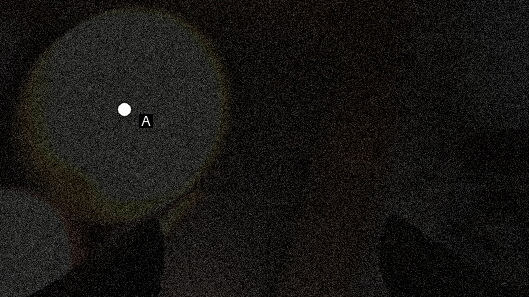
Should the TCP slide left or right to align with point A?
left
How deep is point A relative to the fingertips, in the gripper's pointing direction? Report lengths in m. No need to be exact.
approximately 0.21 metres
